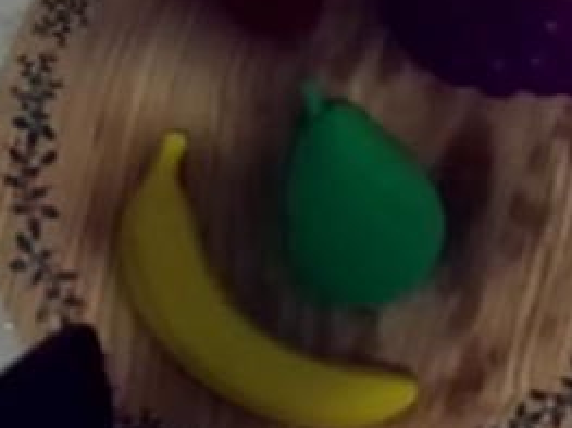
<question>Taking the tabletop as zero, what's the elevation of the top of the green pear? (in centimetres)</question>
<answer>Approx. 4.7cm</answer>
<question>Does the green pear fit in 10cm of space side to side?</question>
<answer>Yes</answer>
